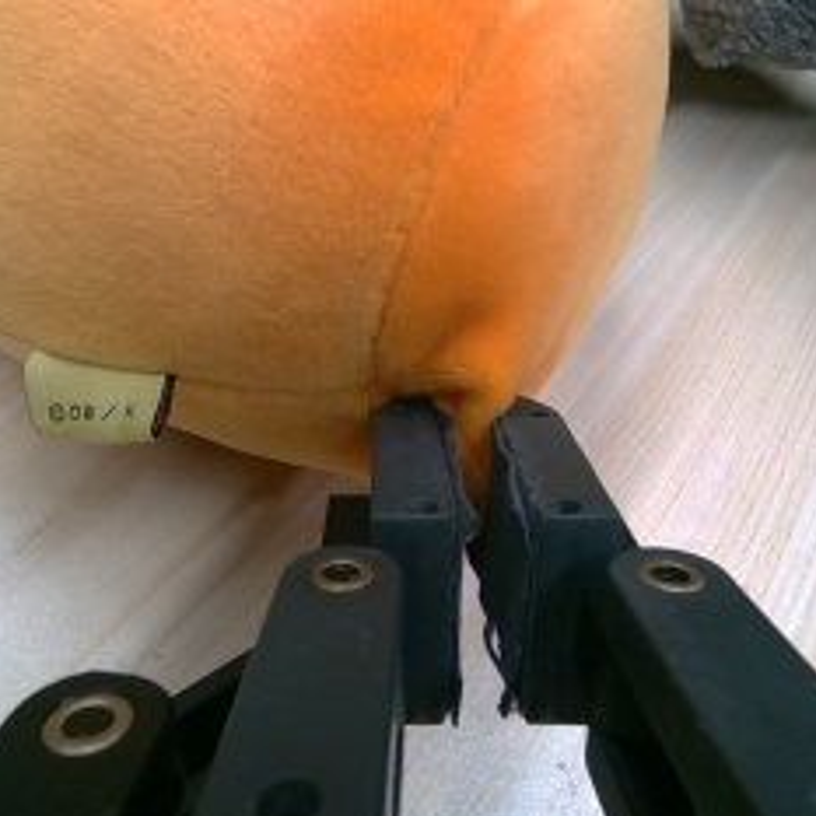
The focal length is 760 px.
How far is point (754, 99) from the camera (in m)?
0.269
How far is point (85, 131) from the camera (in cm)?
8.3
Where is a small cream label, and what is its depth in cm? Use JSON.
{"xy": [92, 404], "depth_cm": 8.7}
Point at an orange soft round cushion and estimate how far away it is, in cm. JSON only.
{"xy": [288, 201], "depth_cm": 8.6}
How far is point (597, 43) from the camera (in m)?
0.091
